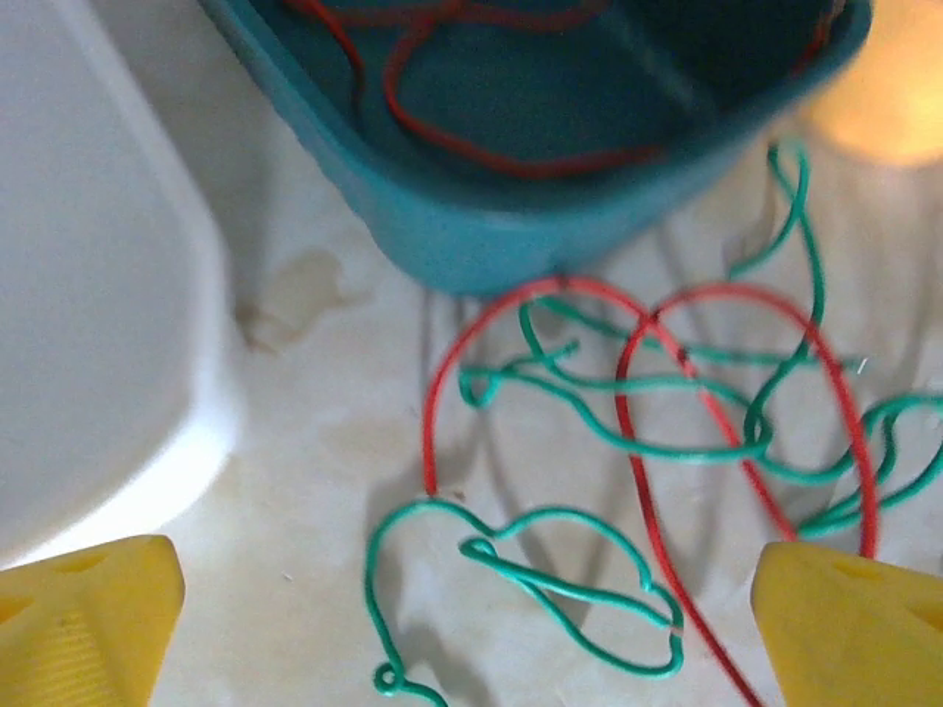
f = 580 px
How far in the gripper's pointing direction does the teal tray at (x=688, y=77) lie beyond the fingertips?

Approximately 178 mm.

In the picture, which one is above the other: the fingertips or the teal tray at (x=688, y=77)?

The teal tray at (x=688, y=77) appears above the fingertips in the picture.

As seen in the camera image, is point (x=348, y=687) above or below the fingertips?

Point (x=348, y=687) appears below the fingertips in the camera image.

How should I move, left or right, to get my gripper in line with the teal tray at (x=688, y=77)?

Right, as far as I can tell.

